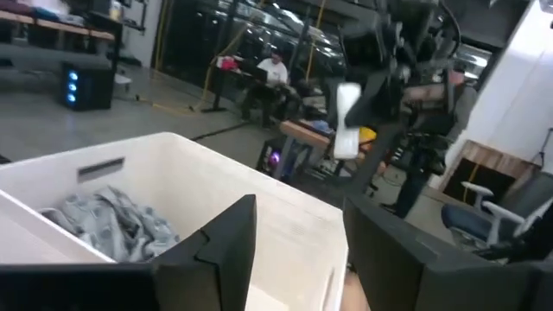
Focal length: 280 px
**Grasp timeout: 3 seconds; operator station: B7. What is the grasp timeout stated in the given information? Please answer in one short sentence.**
The grasp timeout is 3 seconds.

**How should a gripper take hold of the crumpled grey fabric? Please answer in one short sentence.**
It should pinch a raised fold of the fabric and lift it gently.

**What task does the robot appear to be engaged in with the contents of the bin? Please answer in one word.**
Picking

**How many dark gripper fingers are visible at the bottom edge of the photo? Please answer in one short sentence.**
There are two dark gripper fingers at the bottom edge.

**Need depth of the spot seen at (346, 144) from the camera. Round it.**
The depth is 30 cm.

